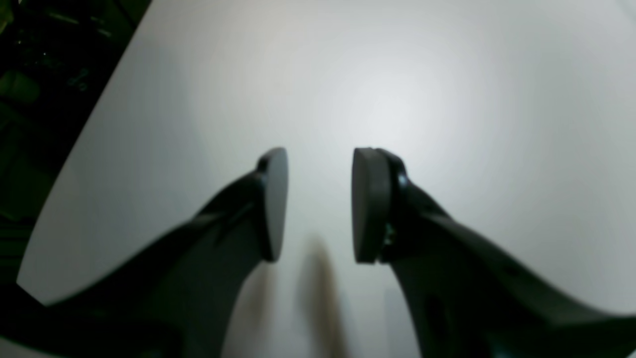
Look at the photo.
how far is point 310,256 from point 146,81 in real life 208 millimeters.
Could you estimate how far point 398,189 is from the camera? 85 millimeters.
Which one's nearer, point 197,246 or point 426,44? Point 197,246.
